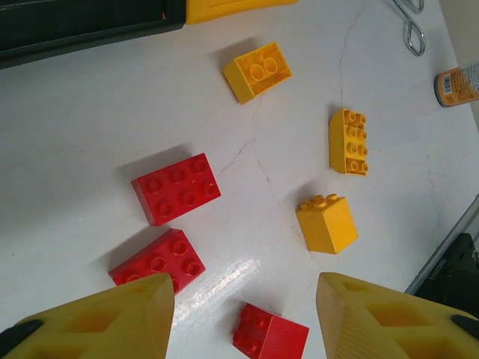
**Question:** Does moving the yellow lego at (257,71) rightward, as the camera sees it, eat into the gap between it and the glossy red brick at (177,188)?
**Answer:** No

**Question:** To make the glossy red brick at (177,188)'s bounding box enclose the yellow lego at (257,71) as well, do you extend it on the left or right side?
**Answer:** Right

